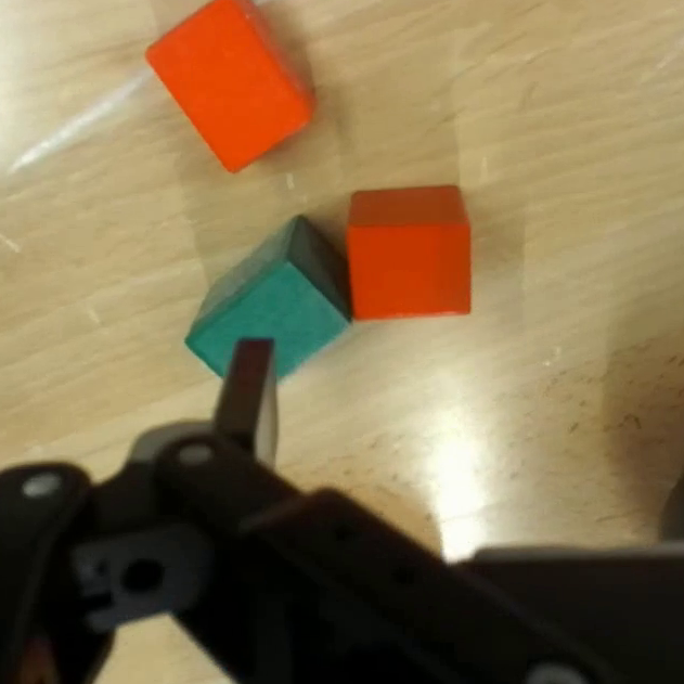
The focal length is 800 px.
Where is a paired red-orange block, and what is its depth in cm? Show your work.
Location: (413, 269)
Edge pixels: (347, 257), (470, 248)
Size in pixels = √((470 - 347)² + (257 - 248)²) = 123 px
Actual size ≈ 3.2 cm
Distance from the camera = focal length · actual size / size in pixels = 800 · 3.2 / 123 = 20.8 cm
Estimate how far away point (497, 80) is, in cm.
22.6
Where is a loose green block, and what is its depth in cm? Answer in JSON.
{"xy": [272, 315], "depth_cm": 20.7}
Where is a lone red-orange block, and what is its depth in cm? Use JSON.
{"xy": [232, 85], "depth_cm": 19.9}
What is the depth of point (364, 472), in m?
0.283
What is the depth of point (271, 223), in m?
0.246
